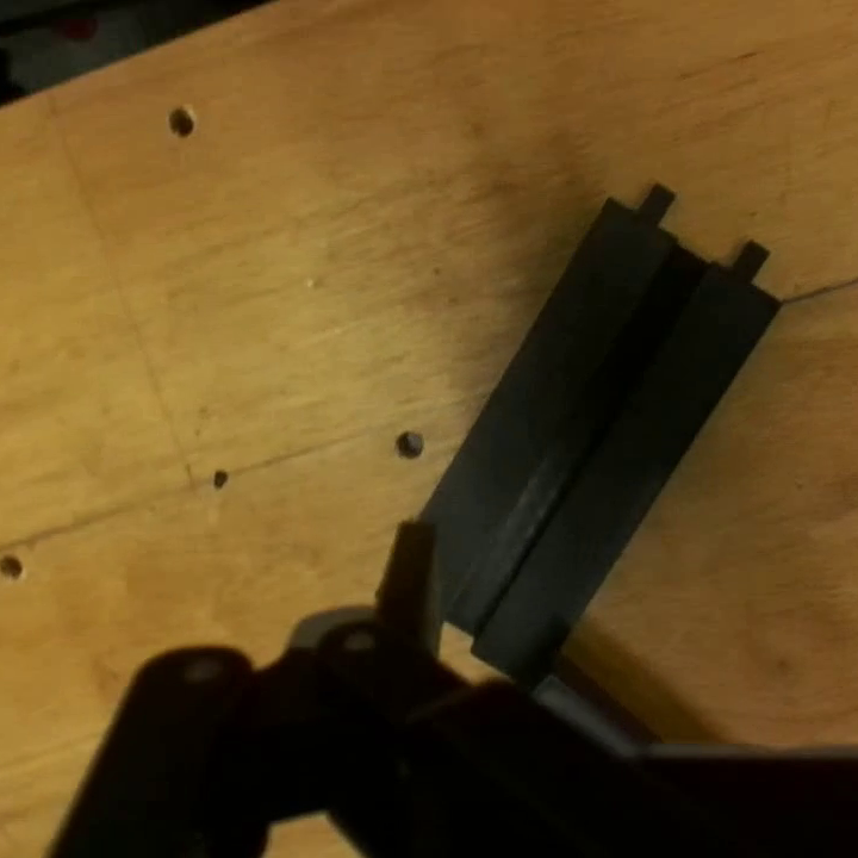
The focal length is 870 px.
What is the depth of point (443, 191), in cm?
28.9
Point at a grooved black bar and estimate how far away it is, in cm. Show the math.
Location: (723, 319)
Opposite edges: (590, 454), (657, 496)
Size in pixels = √((657 − 590)² + (496 − 454)²) = 79 px
True size ≈ 2.6 cm
Distance from the camera = focal length × true size / size in pixels = 870 × 2.6 / 79 = 28.6 cm
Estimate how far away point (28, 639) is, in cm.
32.9
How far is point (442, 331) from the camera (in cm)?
29.6
